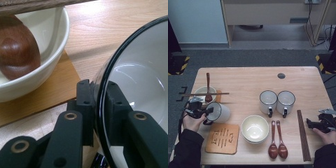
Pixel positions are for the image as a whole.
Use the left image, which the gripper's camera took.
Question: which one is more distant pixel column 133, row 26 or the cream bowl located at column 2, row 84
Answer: pixel column 133, row 26

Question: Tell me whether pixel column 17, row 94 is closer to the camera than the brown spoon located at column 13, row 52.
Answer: yes

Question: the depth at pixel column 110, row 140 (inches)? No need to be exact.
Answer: approximately 3 inches

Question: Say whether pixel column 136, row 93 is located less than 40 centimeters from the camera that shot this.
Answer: yes

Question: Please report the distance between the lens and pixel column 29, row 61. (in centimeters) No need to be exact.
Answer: approximately 14 centimeters

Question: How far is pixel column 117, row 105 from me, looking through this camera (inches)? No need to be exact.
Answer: approximately 3 inches

